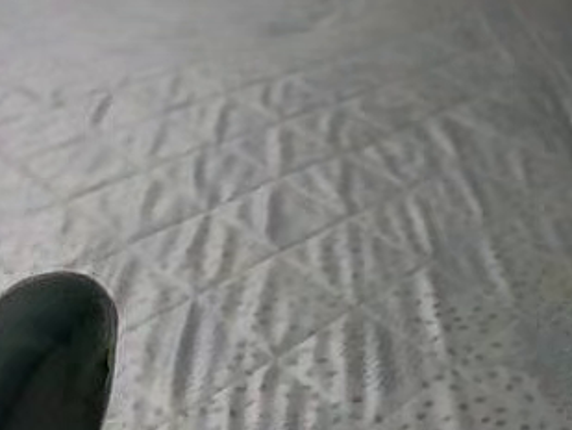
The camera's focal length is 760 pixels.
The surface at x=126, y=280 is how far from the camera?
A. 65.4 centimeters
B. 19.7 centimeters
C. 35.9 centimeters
A
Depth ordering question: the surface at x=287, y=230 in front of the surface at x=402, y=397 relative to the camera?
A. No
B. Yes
A
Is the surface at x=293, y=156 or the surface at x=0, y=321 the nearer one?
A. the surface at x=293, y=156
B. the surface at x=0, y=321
B
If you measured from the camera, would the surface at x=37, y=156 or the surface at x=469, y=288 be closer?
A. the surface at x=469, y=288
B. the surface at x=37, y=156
A
